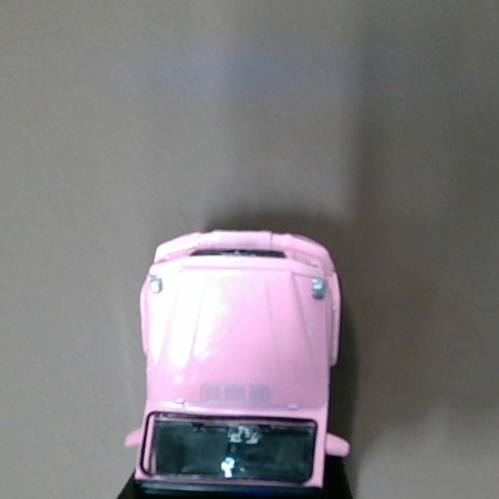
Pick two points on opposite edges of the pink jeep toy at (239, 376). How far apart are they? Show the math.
Real span ≈ 6.7 cm
Edge pixels: (236, 483), (244, 232)
Span in pixels = √((244 - 236)² + (483 - 232)²) = 251 px
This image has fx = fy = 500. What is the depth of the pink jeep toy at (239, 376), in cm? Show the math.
Depth = focal length · real span / span in pixels = 500 · 6.7 / 251 = 13.3 cm
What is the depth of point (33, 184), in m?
0.171
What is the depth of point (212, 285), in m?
0.128
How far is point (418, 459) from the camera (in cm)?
17.5
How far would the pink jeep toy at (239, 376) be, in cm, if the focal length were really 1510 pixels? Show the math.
Depth = focal length · real span / span in pixels = 1510 · 6.7 / 251 = 40.3 cm
